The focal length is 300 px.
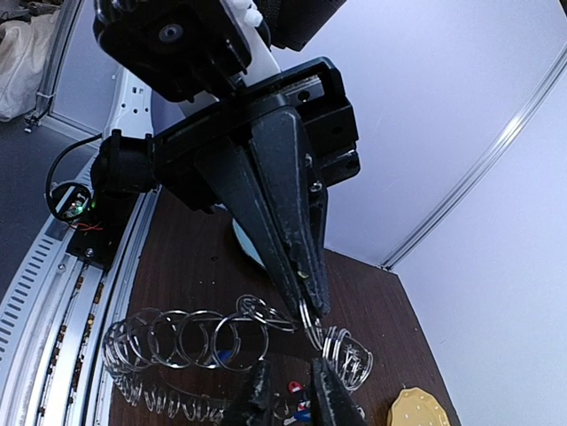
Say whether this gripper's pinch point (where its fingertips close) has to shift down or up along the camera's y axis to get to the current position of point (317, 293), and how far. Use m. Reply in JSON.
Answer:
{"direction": "up", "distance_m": 0.025}

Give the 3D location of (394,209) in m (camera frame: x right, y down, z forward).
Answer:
(0.295, -0.001, 0.792)

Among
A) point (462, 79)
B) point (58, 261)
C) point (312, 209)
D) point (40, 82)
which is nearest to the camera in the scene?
point (312, 209)

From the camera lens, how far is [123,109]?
0.33 m

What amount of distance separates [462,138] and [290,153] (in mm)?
742

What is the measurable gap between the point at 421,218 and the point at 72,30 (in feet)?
3.23

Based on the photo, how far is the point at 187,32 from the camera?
0.247 ft

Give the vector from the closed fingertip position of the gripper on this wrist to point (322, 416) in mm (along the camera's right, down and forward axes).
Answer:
(7, -5, -31)

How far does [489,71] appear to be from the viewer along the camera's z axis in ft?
1.85

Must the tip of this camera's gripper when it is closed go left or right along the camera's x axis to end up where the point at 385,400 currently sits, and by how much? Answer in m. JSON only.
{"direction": "right", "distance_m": 0.180}

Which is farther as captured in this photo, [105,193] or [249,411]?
[105,193]

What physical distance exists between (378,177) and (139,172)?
55.5 centimetres

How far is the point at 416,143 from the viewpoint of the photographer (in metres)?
0.67

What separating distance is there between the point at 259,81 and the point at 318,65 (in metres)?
0.03

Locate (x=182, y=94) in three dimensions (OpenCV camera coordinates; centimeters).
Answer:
(-3.9, -4.3, 10.1)

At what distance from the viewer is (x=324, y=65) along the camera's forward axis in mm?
126

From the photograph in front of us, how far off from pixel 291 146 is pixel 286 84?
0.123ft

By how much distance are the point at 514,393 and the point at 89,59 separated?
1.11 m

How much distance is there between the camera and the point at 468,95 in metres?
0.60

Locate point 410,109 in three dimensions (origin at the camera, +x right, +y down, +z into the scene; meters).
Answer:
(0.278, -0.226, 0.614)

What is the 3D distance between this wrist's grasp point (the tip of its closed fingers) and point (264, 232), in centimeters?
5.1

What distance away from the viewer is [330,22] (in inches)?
18.93

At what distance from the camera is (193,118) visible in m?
0.13

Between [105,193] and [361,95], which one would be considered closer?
[105,193]

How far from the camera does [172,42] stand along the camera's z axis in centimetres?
7.6

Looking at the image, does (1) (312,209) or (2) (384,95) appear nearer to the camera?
(1) (312,209)

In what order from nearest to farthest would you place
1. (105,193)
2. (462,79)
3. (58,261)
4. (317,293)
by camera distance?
(317,293) < (58,261) < (105,193) < (462,79)
